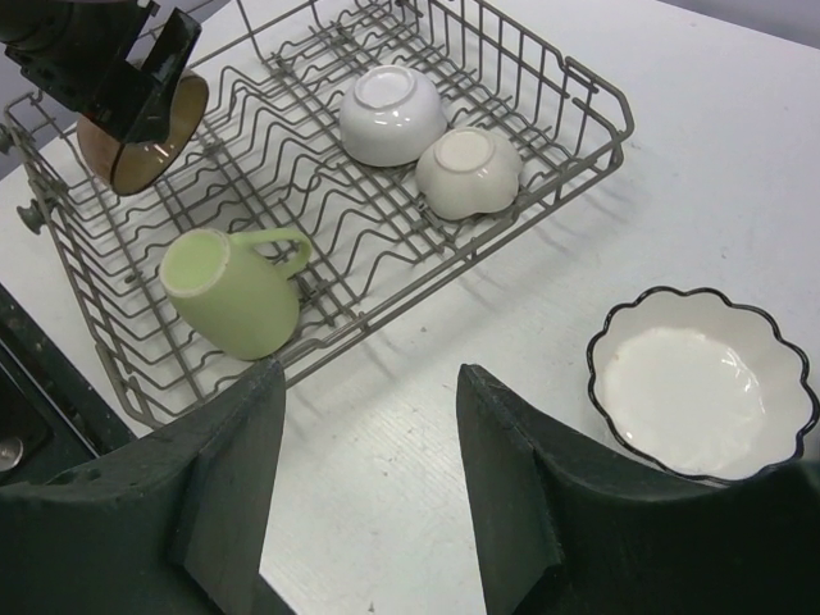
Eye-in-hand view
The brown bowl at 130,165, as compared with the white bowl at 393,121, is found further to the left in the image.
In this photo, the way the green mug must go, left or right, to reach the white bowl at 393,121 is right.
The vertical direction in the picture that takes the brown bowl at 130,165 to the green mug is down.
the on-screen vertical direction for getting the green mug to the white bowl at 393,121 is up
